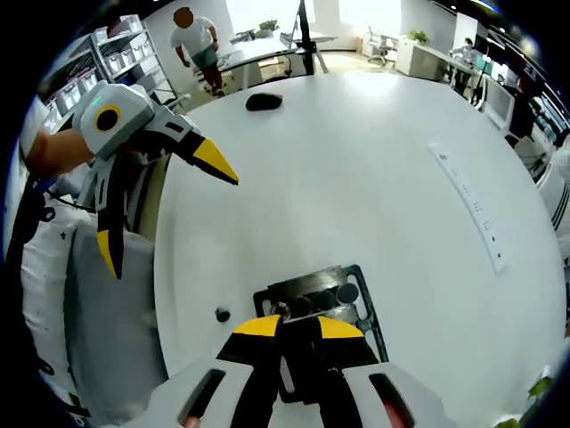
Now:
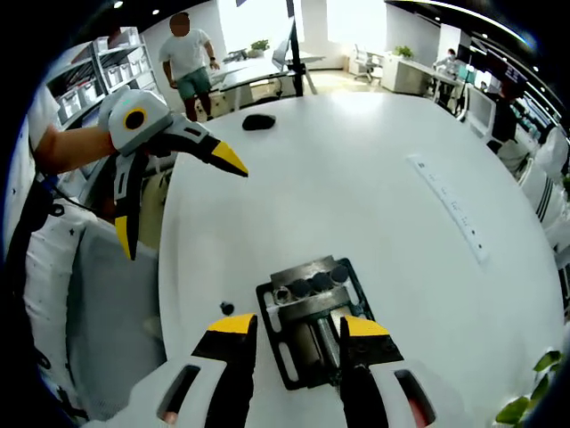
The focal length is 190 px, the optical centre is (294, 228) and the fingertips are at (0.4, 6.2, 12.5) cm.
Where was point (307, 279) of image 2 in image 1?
[310, 294]
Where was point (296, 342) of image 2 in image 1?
[294, 356]
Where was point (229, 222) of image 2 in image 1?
[227, 219]
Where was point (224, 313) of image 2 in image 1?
[218, 320]
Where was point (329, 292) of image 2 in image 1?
[335, 309]
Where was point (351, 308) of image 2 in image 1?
[357, 323]
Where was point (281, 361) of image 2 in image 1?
[280, 374]
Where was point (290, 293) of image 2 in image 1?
[290, 310]
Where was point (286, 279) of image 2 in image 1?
[286, 292]
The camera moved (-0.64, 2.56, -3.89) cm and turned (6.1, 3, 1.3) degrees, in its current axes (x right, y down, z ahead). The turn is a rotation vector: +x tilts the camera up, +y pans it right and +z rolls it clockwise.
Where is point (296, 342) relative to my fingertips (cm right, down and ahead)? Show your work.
Match in image 1: (294, 356)
Lens distortion: too large to triangulate
Depth ≈ 19.2 cm
Right of the camera ≈ 0.2 cm
Down from the camera ≈ 13.2 cm
Offset = (right, down, depth) - fingertips = (0.2, 13.2, 19.2) - (0.4, 6.2, 12.5) = (-0.2, 7.0, 6.7) cm
If I closed now, would that point be between the fingertips? no
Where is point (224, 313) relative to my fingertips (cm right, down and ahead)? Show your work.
Match in image 1: (218, 320)
Lens distortion: too large to triangulate
Depth ≈ 22.8 cm
Right of the camera ≈ -9.5 cm
Down from the camera ≈ 11.6 cm
Offset = (right, down, depth) - fingertips = (-9.5, 11.6, 22.8) - (0.4, 6.2, 12.5) = (-9.9, 5.4, 10.3) cm
If I closed now, would that point be between the fingertips? no
